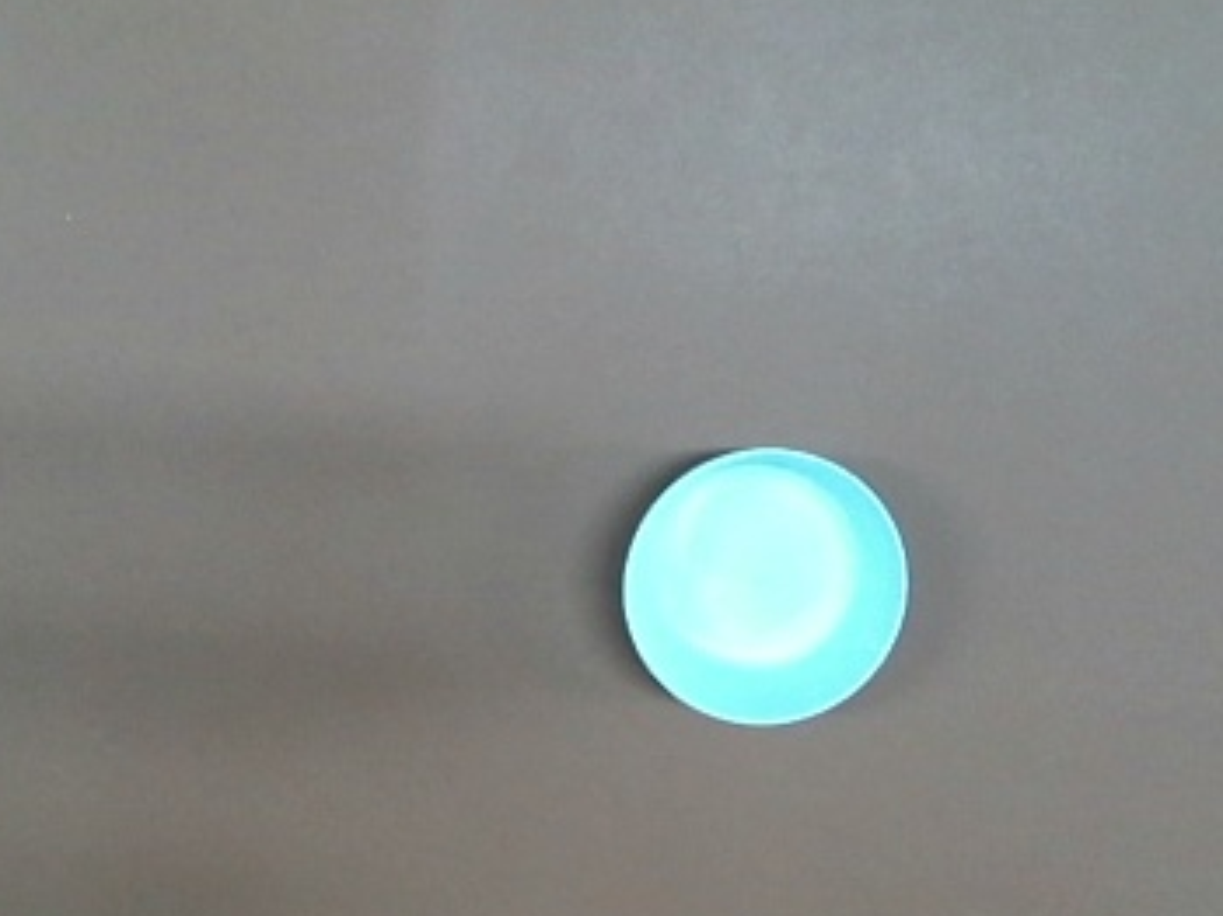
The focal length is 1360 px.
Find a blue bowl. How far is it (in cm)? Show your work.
Location: (763, 589)
Edge pixels: (620, 587), (910, 587)
Size in the image = 910 - 620 = 290 px
Actual size ≈ 12.5 cm
Distance from the camera = focal length × actual size / size in the image = 1360 × 12.5 / 290 = 58.6 cm
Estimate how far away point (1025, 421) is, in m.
0.589
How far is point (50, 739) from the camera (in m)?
0.627
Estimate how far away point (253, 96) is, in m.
0.562
